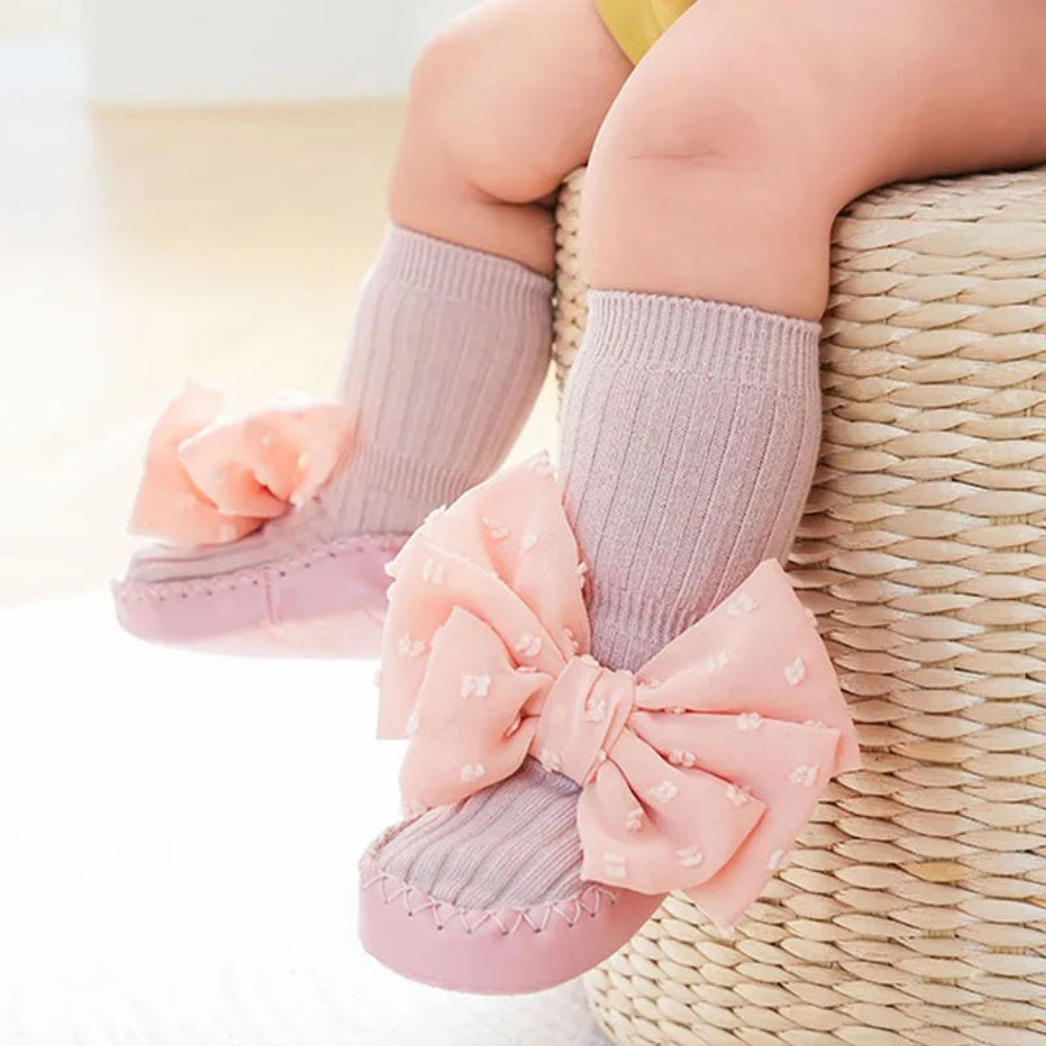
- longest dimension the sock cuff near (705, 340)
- 6.4 cm
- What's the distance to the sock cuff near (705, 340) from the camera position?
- 83.7 cm
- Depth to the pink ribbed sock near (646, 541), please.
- 84.2 cm
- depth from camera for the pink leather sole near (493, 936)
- 80.6 cm
